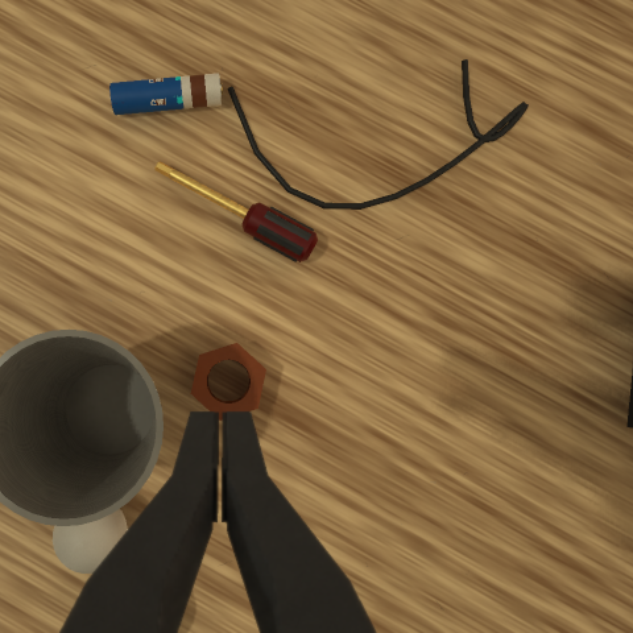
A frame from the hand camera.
Is the cup left or right of the gripper, and by how much (millimetres)? Format: JSON Count left as positive. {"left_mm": 90}
what's the forward distance to the cup from the fingertips along the gripper's axis
Give it in millimetres. Format: JSON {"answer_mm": 187}
Move the jaws to point at the screwdriver: how far each way (millimetres)? Format: JSON Count left and down as positive. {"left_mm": -20, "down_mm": -8}
How far would my fingertips travel in a straight line to get to the nut near <247, 361> (millimetres)? Format: JSON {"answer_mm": 202}
